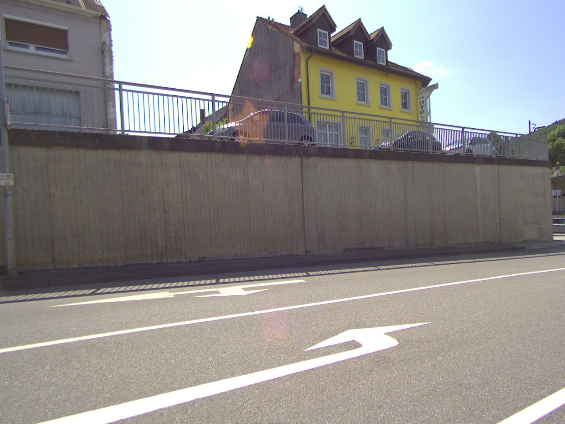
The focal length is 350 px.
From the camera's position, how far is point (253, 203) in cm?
1045

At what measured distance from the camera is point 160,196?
899 centimetres

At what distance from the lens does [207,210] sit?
381 inches

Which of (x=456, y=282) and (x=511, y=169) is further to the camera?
(x=511, y=169)

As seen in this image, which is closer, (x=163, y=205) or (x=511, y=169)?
(x=163, y=205)

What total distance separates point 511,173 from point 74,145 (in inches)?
790

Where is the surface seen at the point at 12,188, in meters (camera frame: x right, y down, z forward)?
(-5.81, -0.48, 7.36)

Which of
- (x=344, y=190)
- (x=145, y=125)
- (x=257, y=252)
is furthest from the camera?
(x=344, y=190)

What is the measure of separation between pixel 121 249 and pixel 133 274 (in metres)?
1.20

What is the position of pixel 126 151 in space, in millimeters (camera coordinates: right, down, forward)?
(-3881, -1461, 8584)

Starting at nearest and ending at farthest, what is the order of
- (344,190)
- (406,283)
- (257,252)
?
(406,283) < (257,252) < (344,190)

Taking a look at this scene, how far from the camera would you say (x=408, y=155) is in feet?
46.3

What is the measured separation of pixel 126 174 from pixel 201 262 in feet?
9.33

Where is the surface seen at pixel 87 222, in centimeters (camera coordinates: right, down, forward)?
(-462, 23, 811)

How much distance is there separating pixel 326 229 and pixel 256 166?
333 centimetres

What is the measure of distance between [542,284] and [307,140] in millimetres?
7426

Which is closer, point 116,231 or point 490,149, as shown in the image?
point 116,231

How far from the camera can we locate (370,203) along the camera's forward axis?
1311cm

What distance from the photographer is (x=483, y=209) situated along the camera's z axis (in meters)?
17.1

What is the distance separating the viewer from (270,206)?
10.8 metres

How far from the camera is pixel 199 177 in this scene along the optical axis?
9571 mm

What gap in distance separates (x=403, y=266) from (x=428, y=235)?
5740 millimetres

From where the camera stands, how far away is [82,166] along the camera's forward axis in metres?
8.08
